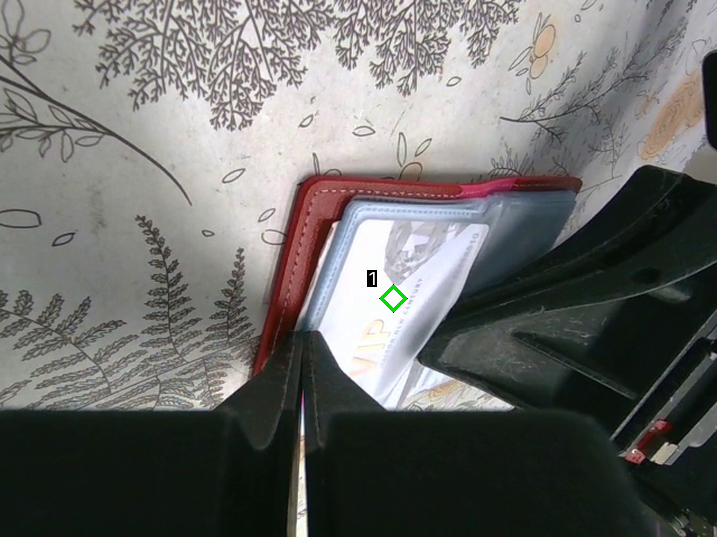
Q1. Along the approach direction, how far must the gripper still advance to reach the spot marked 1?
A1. 13 mm

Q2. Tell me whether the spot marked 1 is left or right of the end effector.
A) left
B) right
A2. B) right

